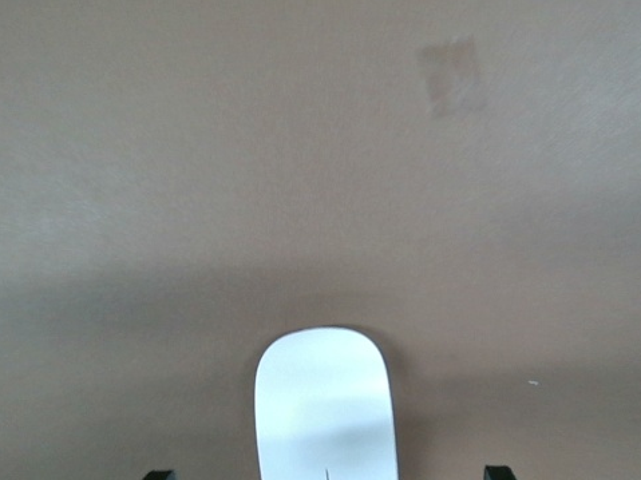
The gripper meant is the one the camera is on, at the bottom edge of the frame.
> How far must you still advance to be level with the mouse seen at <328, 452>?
6.5 cm
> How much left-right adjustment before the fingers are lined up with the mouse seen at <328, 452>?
Left: 0.6 cm
